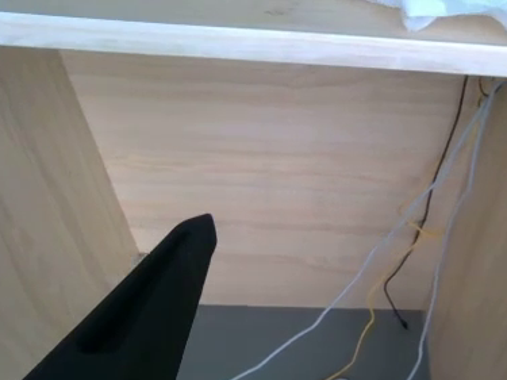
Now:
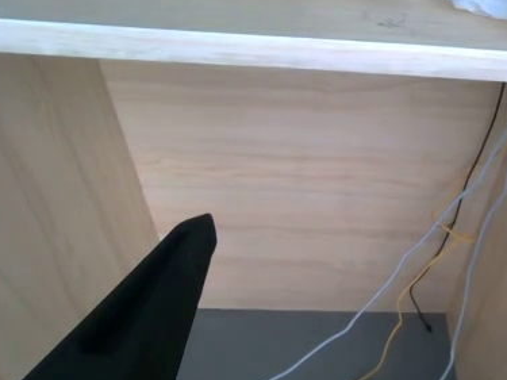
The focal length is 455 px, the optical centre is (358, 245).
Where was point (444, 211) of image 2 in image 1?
[409, 207]
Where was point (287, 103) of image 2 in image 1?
[251, 98]
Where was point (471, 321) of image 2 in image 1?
[442, 317]
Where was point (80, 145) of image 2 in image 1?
[39, 138]
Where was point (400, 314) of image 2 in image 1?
[372, 310]
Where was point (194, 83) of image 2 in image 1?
[157, 77]
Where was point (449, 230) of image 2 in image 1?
[418, 226]
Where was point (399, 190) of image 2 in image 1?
[368, 186]
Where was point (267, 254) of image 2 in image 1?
[239, 250]
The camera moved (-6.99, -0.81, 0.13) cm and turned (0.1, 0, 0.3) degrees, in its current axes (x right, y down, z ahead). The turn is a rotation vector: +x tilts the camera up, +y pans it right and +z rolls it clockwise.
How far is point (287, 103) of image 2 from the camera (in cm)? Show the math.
In image 1: (251, 98)
Lens distortion: small
Without the rotation = (251, 98) rotated by (-0.1, 0, -0.3) degrees = (250, 99)
Disparity in x = 250 - 287 = -37 px
Pixels from centre = 250 - 358 = -108 px
Depth = (focal length · move right - pixels from centre · move ahead) / disparity = (455 · (-6.99) - (-108) · 0.13) / (-37) = (-3180.45 - (-14.04)) / (-37) = -3166.41 / (-37) = 85.6 cm
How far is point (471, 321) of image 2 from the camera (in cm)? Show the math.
In image 1: (442, 317)
Lens distortion: small
Without the rotation = (442, 317) rotated by (-0.1, 0, -0.3) degrees = (442, 317)
Disparity in x = 442 - 471 = -29 px
Pixels from centre = 442 - 358 = 84 px
Depth = (focal length · move right - pixels from centre · move ahead) / disparity = (455 · (-6.99) - 84 · 0.13) / (-29) = (-3180.45 - 10.92) / (-29) = -3191.37 / (-29) = 110.0 cm
